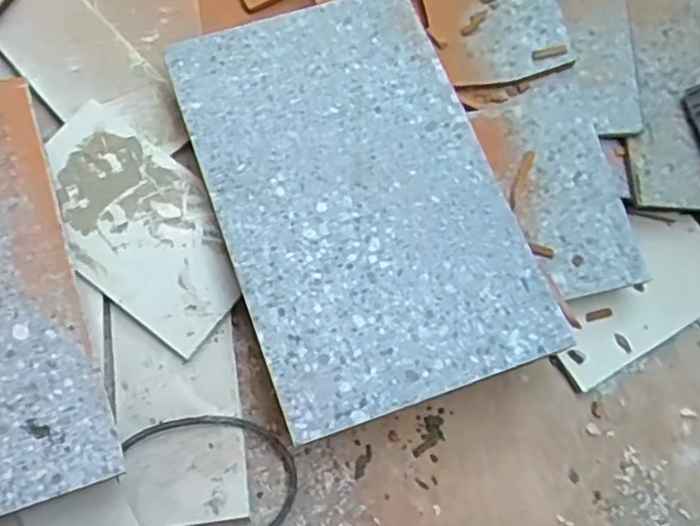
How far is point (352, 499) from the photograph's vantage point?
57.8cm

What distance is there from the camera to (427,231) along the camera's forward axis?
1.937ft

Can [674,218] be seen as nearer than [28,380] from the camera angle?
No

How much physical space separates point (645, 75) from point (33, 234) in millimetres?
602

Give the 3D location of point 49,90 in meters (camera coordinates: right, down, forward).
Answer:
(-0.308, -0.177, 0.646)

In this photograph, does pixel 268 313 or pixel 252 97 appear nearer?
pixel 268 313

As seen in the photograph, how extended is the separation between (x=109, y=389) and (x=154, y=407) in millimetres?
45

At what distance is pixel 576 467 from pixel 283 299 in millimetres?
300

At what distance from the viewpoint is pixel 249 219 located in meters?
0.575

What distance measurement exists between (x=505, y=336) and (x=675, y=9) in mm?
400

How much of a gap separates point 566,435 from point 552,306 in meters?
0.122

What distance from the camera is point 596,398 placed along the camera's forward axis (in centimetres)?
61.6

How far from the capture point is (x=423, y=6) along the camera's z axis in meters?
0.688

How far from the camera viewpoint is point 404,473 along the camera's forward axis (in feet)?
1.932

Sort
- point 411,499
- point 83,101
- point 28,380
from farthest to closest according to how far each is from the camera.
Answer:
point 83,101 → point 411,499 → point 28,380

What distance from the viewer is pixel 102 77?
25.58 inches

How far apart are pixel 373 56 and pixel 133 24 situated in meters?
0.264

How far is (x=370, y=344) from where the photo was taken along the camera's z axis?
21.82 inches

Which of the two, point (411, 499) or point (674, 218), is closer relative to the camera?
point (411, 499)

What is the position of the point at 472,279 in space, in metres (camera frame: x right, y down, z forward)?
(0.105, 0.014, 0.579)

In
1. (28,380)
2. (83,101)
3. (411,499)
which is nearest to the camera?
(28,380)

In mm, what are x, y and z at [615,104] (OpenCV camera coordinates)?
(252, -152, 646)

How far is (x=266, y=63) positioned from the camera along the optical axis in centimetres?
62.5
